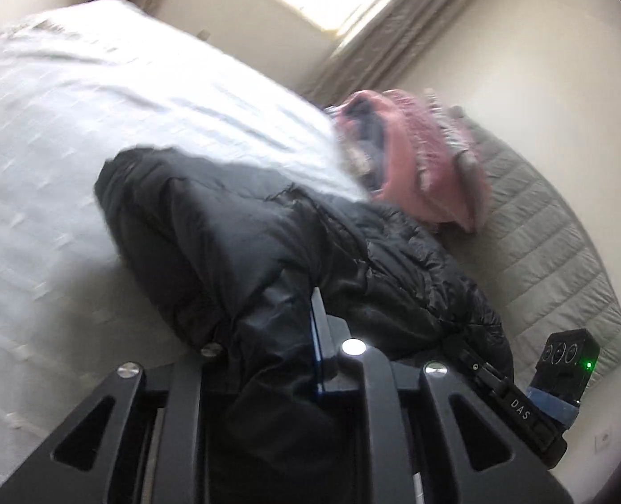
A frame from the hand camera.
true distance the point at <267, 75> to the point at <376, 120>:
1506 mm
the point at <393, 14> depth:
1517 mm
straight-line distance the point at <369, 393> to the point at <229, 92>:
891 mm
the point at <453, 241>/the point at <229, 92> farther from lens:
The point at <453, 241>
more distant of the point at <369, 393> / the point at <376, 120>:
The point at <376, 120>
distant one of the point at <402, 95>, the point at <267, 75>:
The point at <267, 75>
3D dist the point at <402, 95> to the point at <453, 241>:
718 mm
